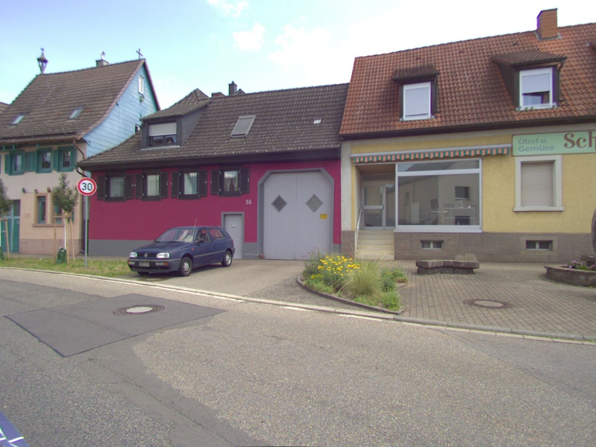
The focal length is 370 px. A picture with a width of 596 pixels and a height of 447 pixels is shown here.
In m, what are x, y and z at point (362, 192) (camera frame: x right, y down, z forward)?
(2.88, -1.35, 16.79)

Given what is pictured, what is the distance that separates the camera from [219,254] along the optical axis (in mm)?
12281

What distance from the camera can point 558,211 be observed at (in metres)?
12.8

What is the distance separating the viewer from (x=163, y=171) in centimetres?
1714

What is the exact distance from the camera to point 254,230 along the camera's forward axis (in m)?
15.8

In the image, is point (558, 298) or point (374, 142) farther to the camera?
point (374, 142)

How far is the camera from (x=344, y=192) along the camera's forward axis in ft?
48.7

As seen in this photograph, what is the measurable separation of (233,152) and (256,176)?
4.43 ft

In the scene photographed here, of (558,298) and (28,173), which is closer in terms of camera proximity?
(558,298)

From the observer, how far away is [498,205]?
43.6ft

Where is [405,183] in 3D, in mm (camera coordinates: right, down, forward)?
(5140, -1879, 18126)

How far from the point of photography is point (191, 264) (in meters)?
10.7

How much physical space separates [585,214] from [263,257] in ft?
37.3

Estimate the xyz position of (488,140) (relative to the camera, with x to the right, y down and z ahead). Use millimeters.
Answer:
(6678, -2848, 13396)

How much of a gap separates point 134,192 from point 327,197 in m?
9.45

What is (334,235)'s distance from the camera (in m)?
14.9

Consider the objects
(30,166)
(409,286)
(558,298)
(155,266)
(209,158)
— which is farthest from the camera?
(30,166)

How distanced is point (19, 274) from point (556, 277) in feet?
50.2

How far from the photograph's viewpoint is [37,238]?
1927 cm

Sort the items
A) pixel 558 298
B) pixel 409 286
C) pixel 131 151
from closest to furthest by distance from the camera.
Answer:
pixel 558 298
pixel 409 286
pixel 131 151

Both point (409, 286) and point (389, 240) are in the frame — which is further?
point (389, 240)

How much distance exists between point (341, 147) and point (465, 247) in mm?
5805

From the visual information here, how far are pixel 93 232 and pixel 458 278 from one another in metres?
16.8
